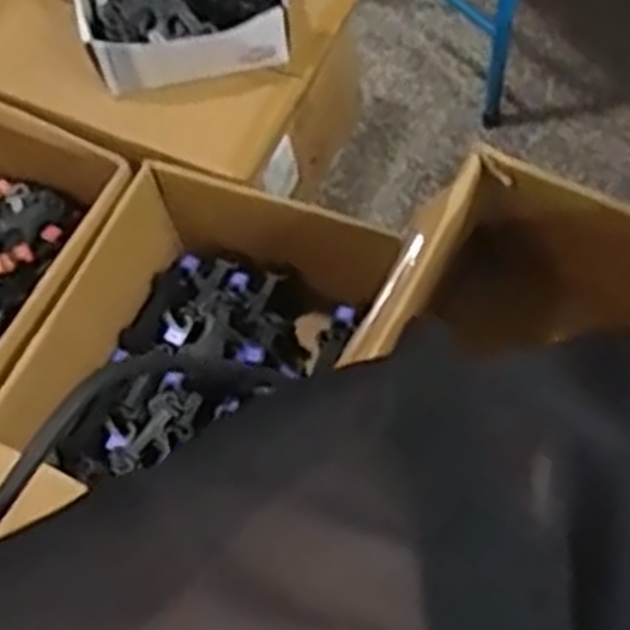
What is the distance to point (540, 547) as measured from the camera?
0.590 ft

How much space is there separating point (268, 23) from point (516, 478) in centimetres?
100.6

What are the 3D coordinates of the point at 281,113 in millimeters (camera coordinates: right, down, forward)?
(-37, -229, 1148)

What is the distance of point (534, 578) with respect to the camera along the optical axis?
17.8cm

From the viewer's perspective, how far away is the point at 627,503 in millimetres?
186

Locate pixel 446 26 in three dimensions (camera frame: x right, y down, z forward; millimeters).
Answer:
(194, -420, 1457)

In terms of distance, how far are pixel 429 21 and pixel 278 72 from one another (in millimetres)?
377

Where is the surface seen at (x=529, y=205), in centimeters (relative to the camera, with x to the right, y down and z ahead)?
(18.5, -9.4, 84.5)

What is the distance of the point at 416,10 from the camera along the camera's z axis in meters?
1.47

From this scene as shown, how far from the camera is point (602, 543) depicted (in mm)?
183

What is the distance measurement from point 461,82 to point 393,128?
0.423ft

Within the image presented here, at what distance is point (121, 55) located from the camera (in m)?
1.11

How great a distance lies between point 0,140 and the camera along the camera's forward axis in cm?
126.1

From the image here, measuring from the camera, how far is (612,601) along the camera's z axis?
180mm

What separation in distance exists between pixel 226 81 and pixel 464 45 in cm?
43.5

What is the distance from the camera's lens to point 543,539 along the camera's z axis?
0.592 feet
